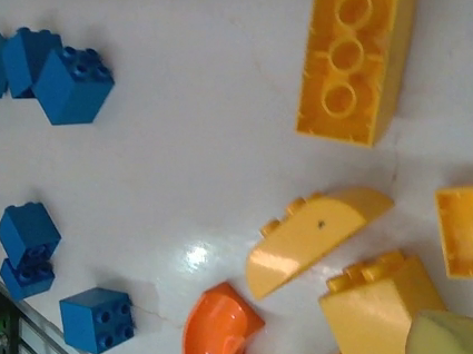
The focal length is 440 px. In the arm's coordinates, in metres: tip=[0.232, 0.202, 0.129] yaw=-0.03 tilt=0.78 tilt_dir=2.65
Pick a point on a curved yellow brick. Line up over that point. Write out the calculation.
Curved yellow brick: at (317, 223)
Going straight down, the gripper lands at: (350, 240)
Offset right in the image ≈ -0.012 m
Offset up in the image ≈ 0.005 m
Image right, in the arm's axes = (cos(yaw), sin(yaw)) = (cos(-0.03), sin(-0.03)) = (1.000, -0.030)
Image up, in the arm's axes = (-sin(yaw), cos(yaw)) = (0.030, 1.000)
Move = offset right × image right + offset up × image up = -0.012 × (1.000, -0.030) + 0.005 × (0.030, 1.000) = (-0.012, 0.005) m
New position = tip + move = (0.232, 0.202) + (-0.012, 0.005) = (0.220, 0.207) m
Distance to move = √((-0.012)² + 0.005²) = 0.013 m
Already lined up (within 0.02 m)? 0.013 < 0.02, so yes
